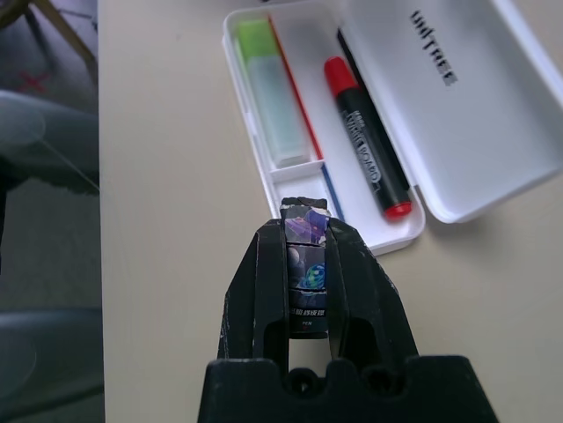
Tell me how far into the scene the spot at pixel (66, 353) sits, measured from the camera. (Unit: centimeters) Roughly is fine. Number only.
33

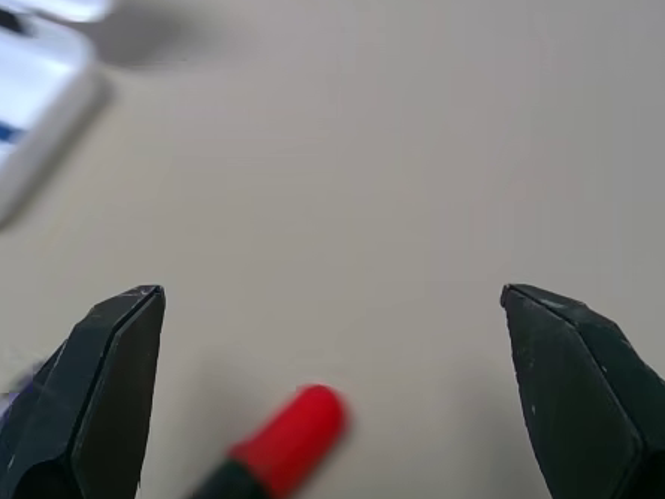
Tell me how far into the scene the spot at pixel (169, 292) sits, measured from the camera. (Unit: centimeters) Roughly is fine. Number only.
17

